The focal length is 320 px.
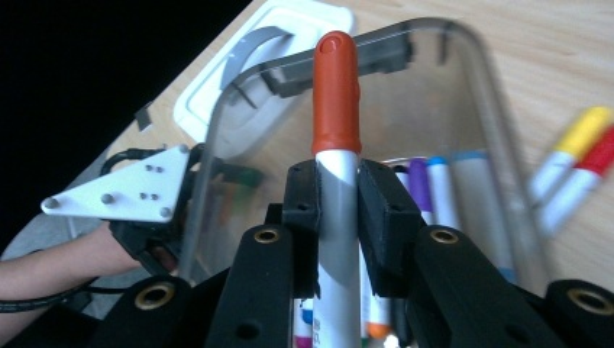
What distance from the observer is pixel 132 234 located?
23.9 centimetres

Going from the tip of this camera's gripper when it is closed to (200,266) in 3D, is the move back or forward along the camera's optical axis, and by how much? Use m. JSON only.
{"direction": "forward", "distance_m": 0.052}

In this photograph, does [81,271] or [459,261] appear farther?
[81,271]

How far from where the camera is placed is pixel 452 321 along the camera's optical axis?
0.166 ft

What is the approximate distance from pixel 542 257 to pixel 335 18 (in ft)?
1.182

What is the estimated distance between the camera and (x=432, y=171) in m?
0.250

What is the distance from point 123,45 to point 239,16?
0.874 feet

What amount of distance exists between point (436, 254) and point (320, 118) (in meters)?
0.062

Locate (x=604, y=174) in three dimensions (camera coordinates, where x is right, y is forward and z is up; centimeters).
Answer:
(20.8, 21.8, -0.1)

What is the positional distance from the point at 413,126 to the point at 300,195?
200 mm

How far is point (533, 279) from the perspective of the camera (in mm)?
111

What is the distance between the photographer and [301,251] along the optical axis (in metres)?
0.076

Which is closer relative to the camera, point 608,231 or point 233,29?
point 608,231

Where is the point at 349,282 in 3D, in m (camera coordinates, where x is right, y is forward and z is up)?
(0.012, 0.091, -0.031)

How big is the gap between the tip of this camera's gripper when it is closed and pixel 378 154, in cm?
19.5

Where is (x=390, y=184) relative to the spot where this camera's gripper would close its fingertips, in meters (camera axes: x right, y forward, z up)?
(0.013, -0.029, 0.004)

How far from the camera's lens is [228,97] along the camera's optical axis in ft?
0.704

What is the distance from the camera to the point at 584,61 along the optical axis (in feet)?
0.840

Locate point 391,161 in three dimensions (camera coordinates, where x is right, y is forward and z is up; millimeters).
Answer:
(77, 286, 11)

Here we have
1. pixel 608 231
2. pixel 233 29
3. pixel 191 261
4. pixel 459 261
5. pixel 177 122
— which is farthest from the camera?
pixel 233 29

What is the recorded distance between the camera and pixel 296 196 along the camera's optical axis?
81 mm

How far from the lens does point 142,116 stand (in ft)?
1.559

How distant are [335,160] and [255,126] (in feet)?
0.506

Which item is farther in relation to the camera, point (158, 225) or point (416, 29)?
point (158, 225)

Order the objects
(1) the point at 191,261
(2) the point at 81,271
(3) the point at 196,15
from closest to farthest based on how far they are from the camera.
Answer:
(1) the point at 191,261 < (2) the point at 81,271 < (3) the point at 196,15

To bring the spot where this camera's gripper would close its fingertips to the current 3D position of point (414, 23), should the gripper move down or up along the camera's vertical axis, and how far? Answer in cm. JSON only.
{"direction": "up", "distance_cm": 9.1}

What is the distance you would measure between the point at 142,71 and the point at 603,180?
716mm
